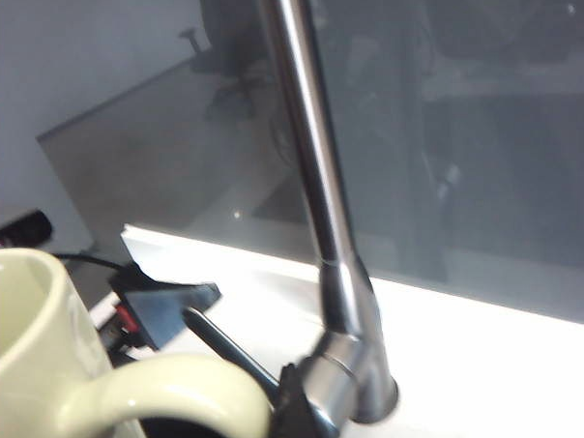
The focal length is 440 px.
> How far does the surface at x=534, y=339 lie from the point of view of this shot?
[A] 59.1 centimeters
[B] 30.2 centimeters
[B]
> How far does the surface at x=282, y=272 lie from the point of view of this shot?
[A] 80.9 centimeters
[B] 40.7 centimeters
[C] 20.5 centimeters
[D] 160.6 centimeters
[B]
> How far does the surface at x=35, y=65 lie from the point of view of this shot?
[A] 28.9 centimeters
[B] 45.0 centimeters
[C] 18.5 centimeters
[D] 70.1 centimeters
[B]
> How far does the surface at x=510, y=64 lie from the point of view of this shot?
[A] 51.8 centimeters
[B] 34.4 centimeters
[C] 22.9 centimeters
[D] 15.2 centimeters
[C]
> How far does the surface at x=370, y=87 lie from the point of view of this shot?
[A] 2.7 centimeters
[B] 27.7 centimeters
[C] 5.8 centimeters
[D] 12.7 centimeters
[B]
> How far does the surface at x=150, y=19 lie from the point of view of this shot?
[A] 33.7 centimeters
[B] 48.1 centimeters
[A]
